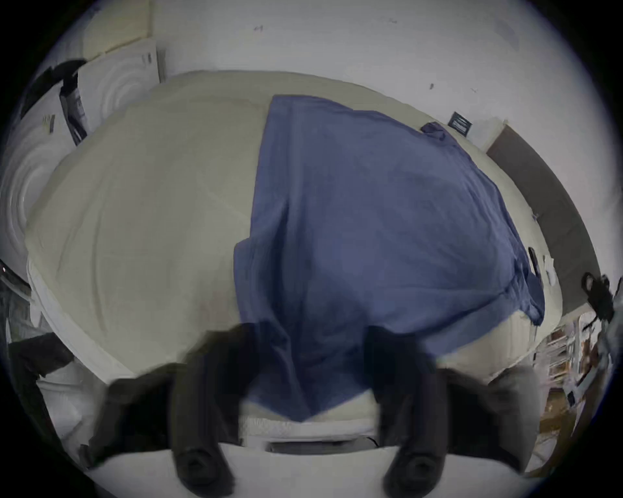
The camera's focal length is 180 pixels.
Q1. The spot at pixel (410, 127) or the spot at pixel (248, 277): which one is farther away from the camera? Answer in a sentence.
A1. Given the spot at pixel (410, 127) and the spot at pixel (248, 277), the farther one from the lens is the spot at pixel (410, 127).

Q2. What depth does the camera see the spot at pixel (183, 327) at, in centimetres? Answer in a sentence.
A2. The distance between the lens and the spot at pixel (183, 327) is 11.0 cm.

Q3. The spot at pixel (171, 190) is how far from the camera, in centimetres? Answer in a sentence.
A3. In this image, the depth of the spot at pixel (171, 190) is roughly 16.0 cm.

